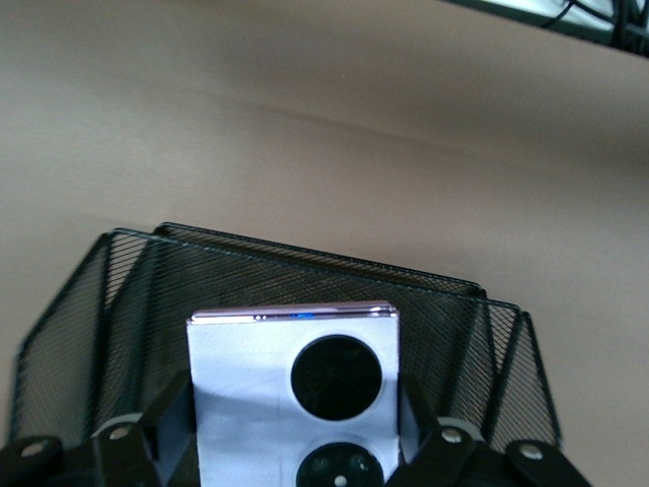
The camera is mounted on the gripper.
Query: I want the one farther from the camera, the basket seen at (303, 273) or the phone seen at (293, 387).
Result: basket
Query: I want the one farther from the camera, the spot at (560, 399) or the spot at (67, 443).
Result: spot at (560, 399)
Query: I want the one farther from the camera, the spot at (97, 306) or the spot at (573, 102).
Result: spot at (573, 102)
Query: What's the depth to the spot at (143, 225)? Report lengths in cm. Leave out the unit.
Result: 28.5
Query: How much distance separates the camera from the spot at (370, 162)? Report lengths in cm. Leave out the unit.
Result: 28.7
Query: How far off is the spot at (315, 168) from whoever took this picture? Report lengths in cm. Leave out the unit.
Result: 28.6
